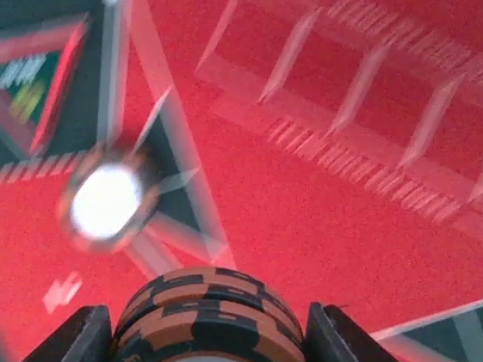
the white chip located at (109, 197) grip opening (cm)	3
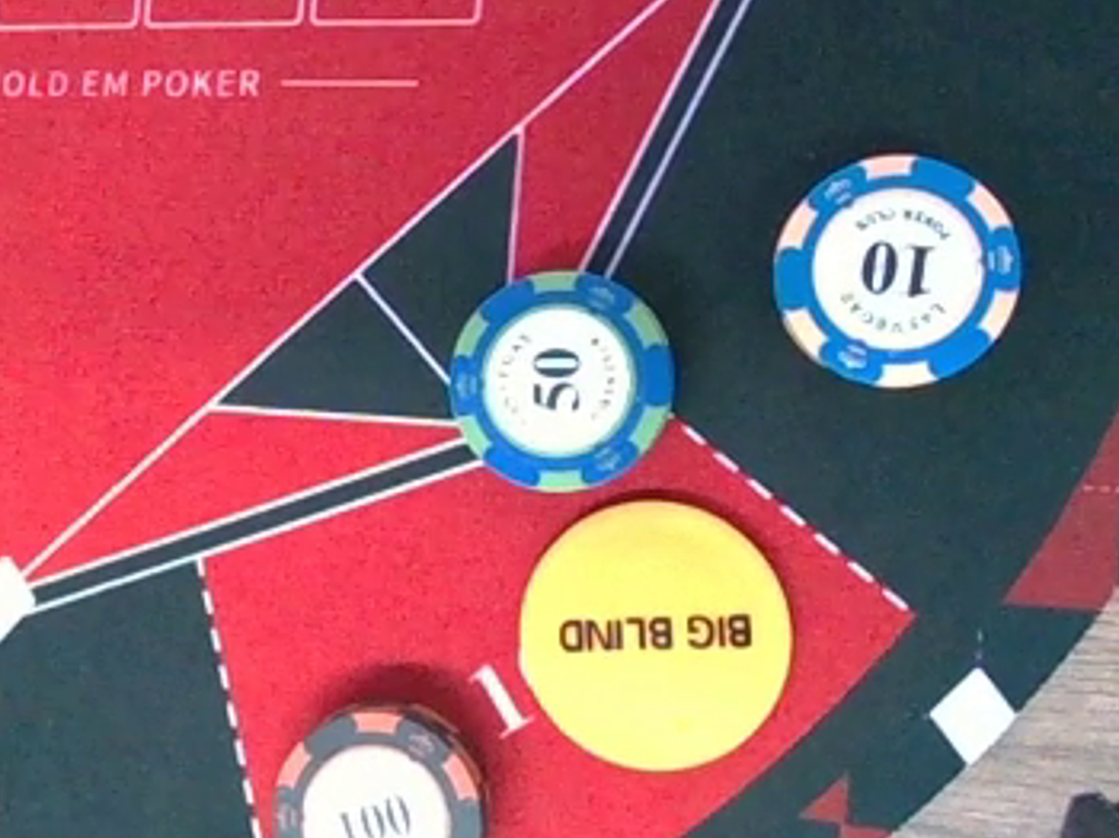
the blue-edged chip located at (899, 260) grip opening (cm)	4
